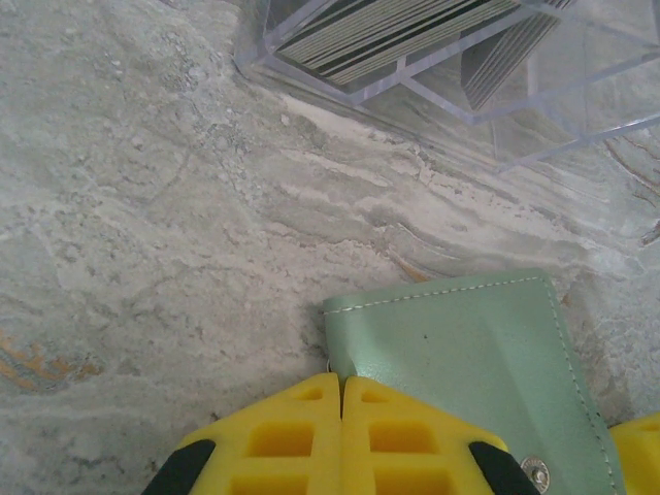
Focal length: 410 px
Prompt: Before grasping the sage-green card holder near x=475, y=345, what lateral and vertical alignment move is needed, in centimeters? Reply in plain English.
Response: Depth aside, aligning with the sage-green card holder near x=475, y=345 needs a move of 3.4cm right and 0.5cm up.

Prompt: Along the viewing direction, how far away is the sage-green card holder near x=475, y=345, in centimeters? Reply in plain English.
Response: The estimated depth of the sage-green card holder near x=475, y=345 from the camera is 10.3cm.

